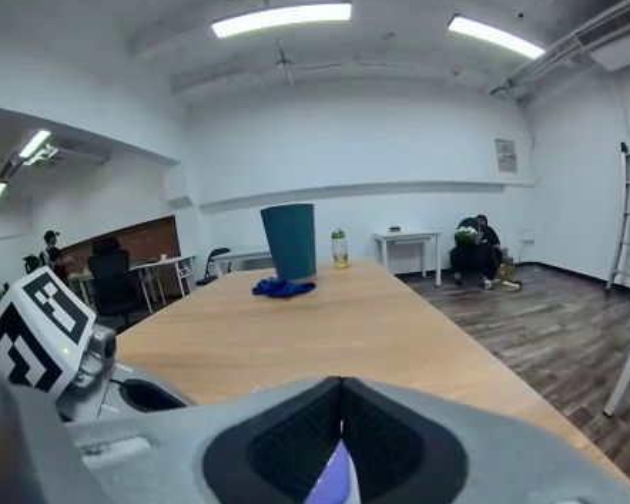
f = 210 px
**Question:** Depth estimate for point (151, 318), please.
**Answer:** 565 millimetres

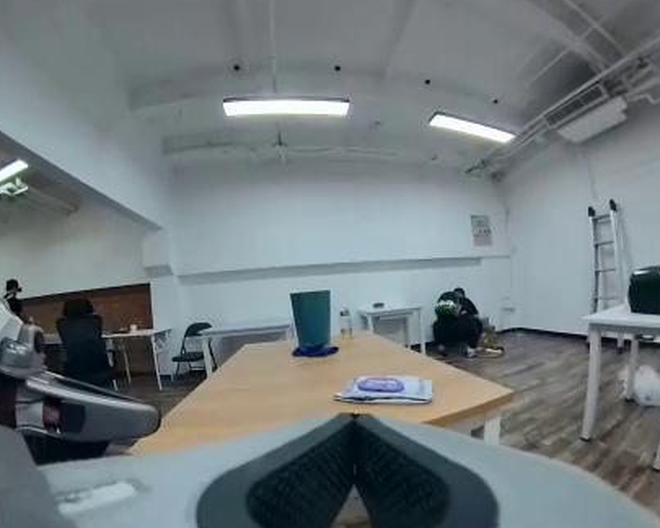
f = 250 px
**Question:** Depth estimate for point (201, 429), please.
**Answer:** 420 millimetres

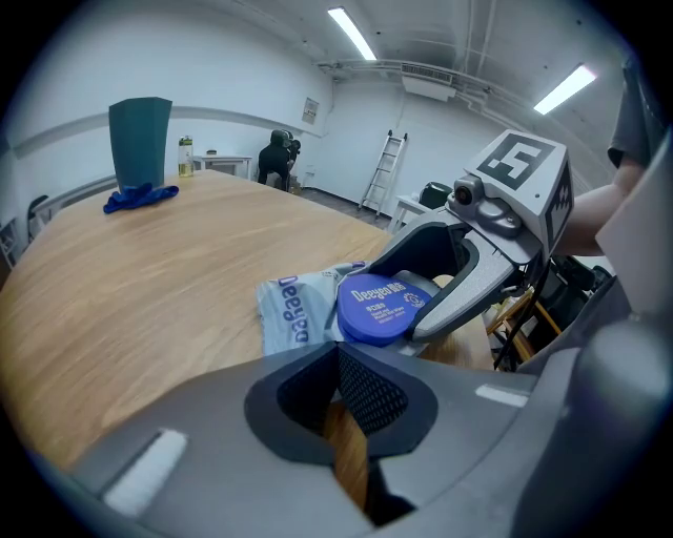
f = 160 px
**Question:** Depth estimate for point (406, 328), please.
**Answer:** 105 millimetres

